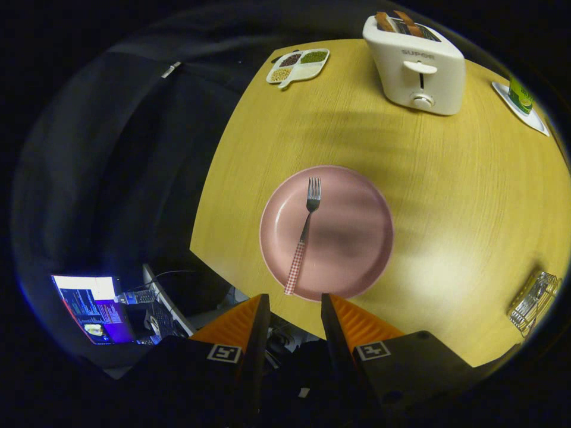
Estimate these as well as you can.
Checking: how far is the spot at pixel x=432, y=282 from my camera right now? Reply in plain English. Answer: Somewhere near 19.5 centimetres.
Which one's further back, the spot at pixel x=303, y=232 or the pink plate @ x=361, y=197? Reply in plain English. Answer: The spot at pixel x=303, y=232 is further.
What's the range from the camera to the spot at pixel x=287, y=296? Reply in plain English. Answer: 32.9 centimetres, roughly.
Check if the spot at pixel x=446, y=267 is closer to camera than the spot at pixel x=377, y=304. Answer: Yes.
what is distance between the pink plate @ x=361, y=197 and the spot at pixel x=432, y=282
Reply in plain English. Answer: The distance is about 17.7 centimetres.
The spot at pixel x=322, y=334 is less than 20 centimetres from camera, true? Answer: No.
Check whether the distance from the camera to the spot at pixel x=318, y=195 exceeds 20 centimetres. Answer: Yes.
